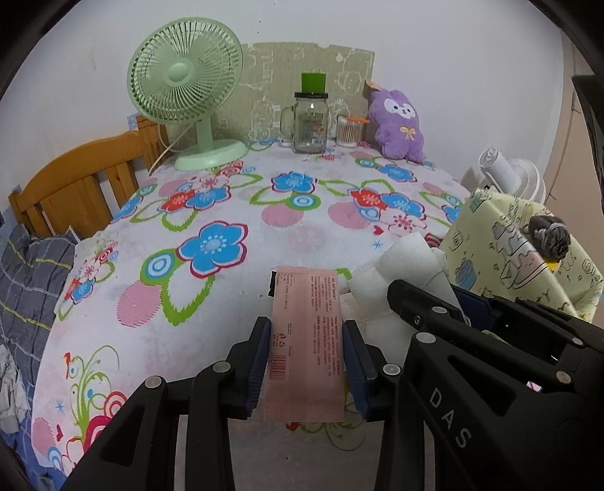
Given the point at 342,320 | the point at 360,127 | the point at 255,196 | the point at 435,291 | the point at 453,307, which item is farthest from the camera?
the point at 360,127

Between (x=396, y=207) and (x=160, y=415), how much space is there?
348 millimetres

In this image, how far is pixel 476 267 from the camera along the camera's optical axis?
0.547 ft

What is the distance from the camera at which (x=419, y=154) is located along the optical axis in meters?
0.482

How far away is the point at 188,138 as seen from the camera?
0.512m

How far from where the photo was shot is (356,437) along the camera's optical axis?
4.65 inches

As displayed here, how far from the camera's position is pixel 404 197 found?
0.345 metres

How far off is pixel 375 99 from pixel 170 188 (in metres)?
0.524

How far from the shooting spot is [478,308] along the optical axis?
0.311 ft

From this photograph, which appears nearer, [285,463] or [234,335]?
[285,463]

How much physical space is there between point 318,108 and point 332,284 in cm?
42.8

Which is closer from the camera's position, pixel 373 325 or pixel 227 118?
pixel 373 325

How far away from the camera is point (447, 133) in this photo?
0.578 m

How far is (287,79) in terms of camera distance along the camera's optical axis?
0.451m

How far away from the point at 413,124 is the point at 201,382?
62.5cm

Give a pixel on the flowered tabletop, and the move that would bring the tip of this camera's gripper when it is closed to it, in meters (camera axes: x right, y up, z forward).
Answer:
(211, 227), offset (-0.115, 0.081, 0.141)

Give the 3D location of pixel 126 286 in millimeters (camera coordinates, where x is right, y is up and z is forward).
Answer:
(-194, -25, 198)

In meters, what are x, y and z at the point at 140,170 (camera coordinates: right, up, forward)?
(-0.488, 0.279, 0.526)
